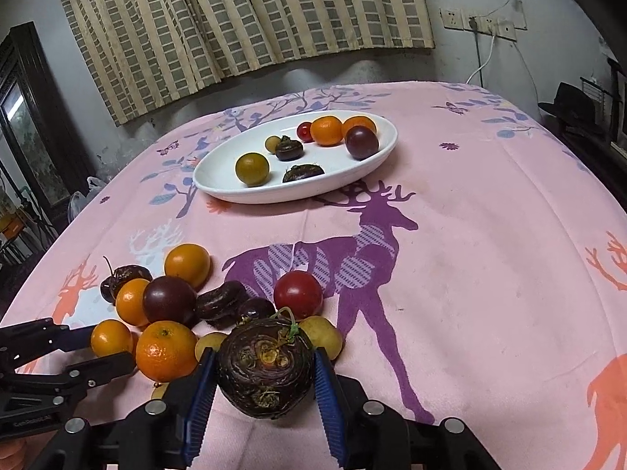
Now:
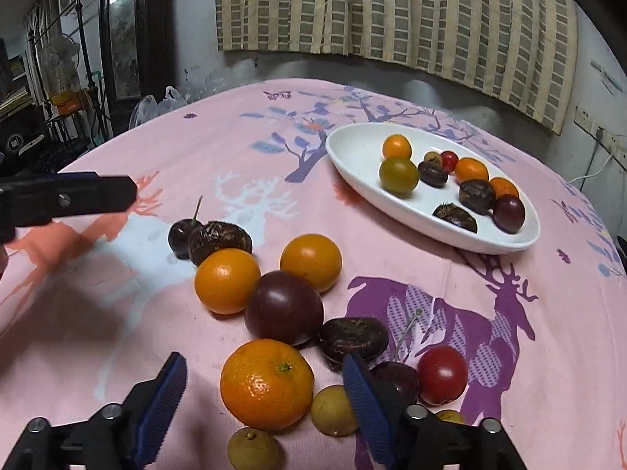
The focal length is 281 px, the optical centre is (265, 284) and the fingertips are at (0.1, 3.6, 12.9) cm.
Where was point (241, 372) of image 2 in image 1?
[141, 347]
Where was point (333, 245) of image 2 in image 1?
[196, 246]
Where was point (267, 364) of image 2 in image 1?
[153, 335]
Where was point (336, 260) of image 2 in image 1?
[201, 255]
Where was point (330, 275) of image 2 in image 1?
[199, 267]
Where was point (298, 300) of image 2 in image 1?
[171, 290]
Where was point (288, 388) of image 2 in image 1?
[168, 343]
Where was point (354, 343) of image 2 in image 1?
[213, 301]
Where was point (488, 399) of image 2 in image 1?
[362, 297]
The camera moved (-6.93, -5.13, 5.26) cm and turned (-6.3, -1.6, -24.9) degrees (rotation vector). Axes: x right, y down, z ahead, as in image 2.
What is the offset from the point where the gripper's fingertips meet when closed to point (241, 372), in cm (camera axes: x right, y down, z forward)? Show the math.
Match in image 1: (141, 347)
Lens distortion: large, but it has little effect on this depth
With the camera's turn undone = (141, 347) rotated by (6.3, 1.6, 24.9) degrees = (143, 261)
Parallax in y = 261 - 372 = -111 px
Pixels from centre = 261 - 284 = -23 px
Depth = (focal length · move down - pixels from centre · move ahead) / parallax = (281 · (-5.13) - (-23) · 5.26) / (-111) = (-1441.53 - (-120.98)) / (-111) = -1320.55 / (-111) = 11.9 cm
Right of the camera ≈ -1.0 cm
Down from the camera ≈ 3.9 cm
Offset = (right, down, depth) - fingertips = (-1.0, 3.9, 11.9) - (0.1, 3.6, 12.9) = (-1.1, 0.3, -1.0) cm
Between the fingers? yes
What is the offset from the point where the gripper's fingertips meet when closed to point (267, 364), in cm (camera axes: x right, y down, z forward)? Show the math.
Match in image 1: (153, 335)
Lens distortion: too large to triangulate
Depth ≈ 11.4 cm
Right of the camera ≈ 0.1 cm
Down from the camera ≈ 3.4 cm
Offset = (right, down, depth) - fingertips = (0.1, 3.4, 11.4) - (0.1, 3.6, 12.9) = (0.0, -0.2, -1.5) cm
Between the fingers? yes
